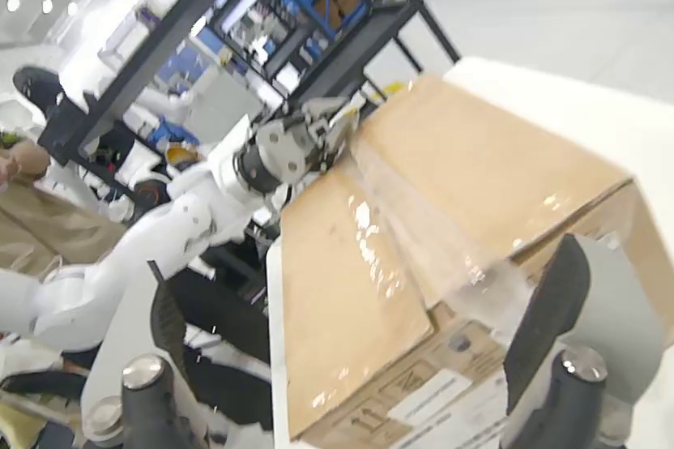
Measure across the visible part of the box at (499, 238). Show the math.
True size ≈ 23.4 cm
Edge pixels: (286, 368), (618, 167)
Apparent size = √((618 − 286)² + (368 − 167)²) = 388 px
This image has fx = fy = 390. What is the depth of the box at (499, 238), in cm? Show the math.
Distance = focal length × true size ÷ apparent size = 390 × 23.4 ÷ 388 = 23.5 cm
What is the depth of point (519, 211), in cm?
21.1
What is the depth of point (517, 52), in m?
1.787
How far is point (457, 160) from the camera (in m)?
0.275
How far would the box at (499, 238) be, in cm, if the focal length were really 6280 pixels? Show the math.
Distance = focal length × true size ÷ apparent size = 6280 × 23.4 ÷ 388 = 378.7 cm
